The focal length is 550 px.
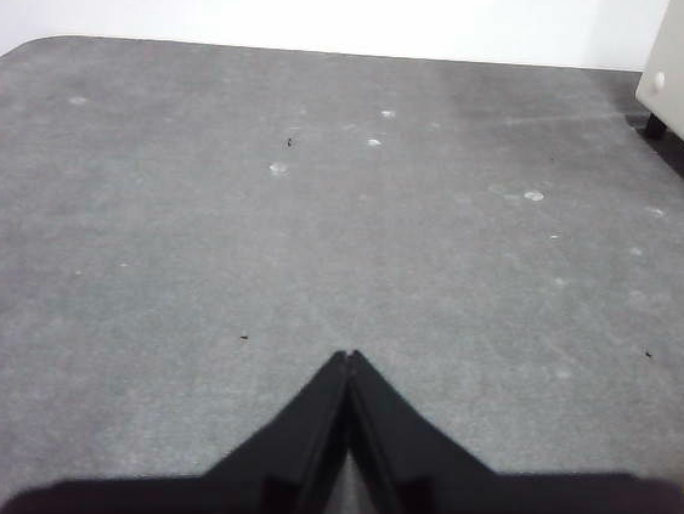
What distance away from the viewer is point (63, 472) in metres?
0.23

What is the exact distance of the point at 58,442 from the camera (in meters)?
0.24

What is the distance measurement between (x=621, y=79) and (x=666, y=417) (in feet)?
1.82

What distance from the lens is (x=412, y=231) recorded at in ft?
1.26

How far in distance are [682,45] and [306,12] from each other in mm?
411

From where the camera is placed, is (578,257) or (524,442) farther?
(578,257)

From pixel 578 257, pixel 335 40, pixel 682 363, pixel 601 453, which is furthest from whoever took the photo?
pixel 335 40

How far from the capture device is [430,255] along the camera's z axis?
362 mm

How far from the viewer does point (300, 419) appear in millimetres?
95

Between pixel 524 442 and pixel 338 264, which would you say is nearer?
pixel 524 442

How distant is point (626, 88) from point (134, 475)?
2.230 feet

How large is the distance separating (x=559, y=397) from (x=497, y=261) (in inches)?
4.39

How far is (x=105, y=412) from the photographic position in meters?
0.25

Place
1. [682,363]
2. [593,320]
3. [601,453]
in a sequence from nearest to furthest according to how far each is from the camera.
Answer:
1. [601,453]
2. [682,363]
3. [593,320]

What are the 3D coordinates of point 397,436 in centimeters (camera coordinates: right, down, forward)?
(0.9, 2.9, 8.8)

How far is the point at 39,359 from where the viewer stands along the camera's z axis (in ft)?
0.89

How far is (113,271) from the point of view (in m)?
0.33

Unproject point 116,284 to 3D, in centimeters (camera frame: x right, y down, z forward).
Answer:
(-13.0, 1.6, 32.0)

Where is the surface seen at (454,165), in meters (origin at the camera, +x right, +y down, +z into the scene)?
(0.097, -0.078, 0.471)

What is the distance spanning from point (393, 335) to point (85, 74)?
47.8 cm

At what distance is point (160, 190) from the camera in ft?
1.34

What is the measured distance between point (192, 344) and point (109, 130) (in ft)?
0.91

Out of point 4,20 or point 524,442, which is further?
point 4,20
